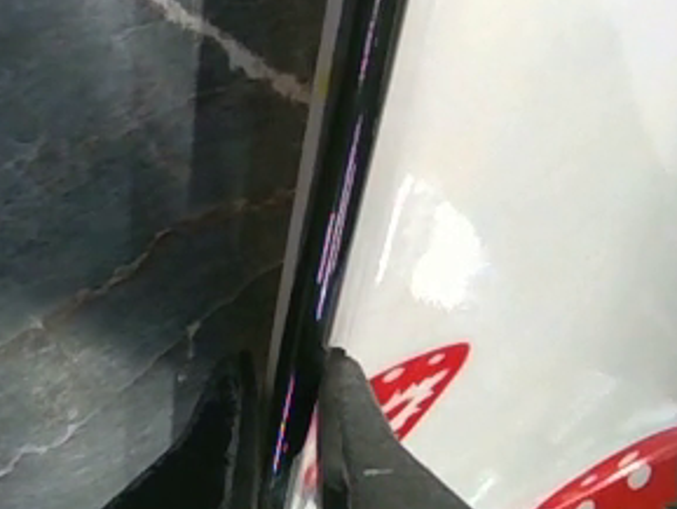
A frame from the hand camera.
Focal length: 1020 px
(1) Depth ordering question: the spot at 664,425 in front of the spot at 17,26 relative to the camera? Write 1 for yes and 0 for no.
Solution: 0
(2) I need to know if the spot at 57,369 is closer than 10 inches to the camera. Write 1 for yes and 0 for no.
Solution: 1
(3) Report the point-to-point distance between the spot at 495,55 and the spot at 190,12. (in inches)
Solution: 1.8 inches
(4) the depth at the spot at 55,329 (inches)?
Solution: 4.9 inches
